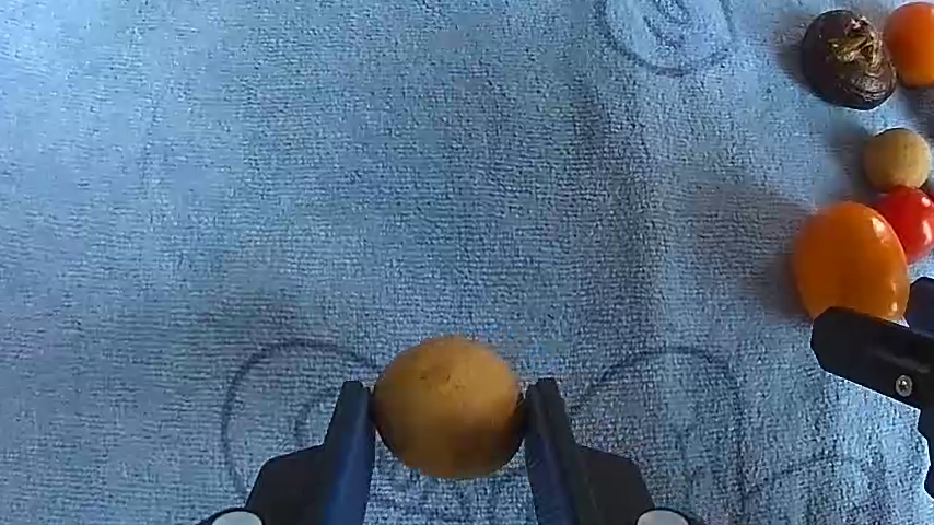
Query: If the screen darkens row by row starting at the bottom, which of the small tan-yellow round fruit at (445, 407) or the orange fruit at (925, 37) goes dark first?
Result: the small tan-yellow round fruit
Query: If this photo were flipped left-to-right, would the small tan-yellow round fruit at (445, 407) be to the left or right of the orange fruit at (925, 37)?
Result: right
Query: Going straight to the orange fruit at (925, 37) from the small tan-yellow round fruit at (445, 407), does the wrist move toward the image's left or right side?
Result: right
